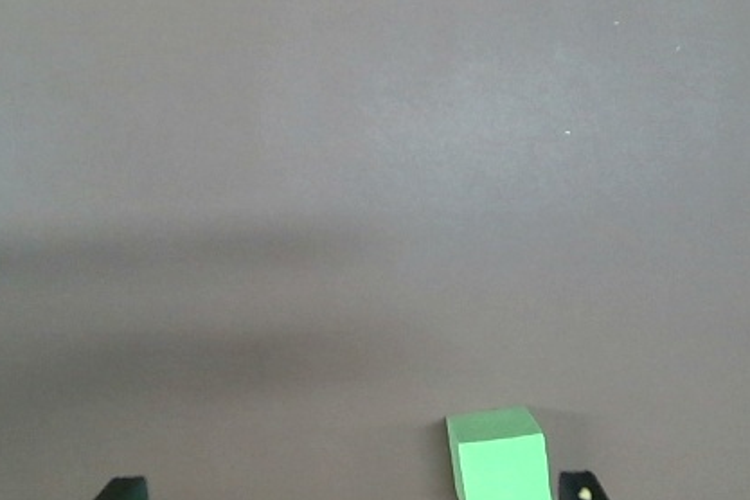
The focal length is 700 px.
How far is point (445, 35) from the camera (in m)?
0.503
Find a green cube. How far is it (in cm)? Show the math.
Location: (499, 443)
Edges: (455, 472), (545, 460)
Apparent size = sqrt((545 - 455)^2 + (472 - 460)^2) = 91 px
Physical size ≈ 6.3 cm
Distance = focal length * physical size / apparent size = 700 * 6.3 / 91 = 48.5 cm
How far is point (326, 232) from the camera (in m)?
0.512
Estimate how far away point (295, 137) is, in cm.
50.5
